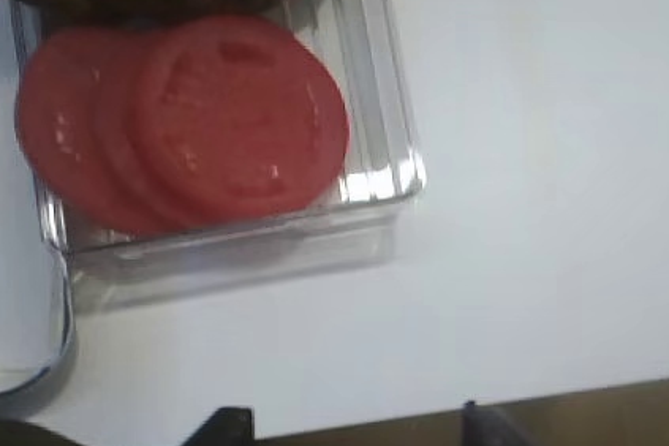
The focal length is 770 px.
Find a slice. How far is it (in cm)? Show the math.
Location: (239, 124)
Edges: (161, 42), (316, 196)
Apparent span = √((316 - 161)² + (196 - 42)²) = 218 px
True span ≈ 7.7 cm
Distance from the camera = focal length × true span / apparent span = 770 × 7.7 / 218 = 27.2 cm
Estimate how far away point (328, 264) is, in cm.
31.3
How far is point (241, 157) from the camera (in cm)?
28.0
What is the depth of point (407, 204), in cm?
31.6
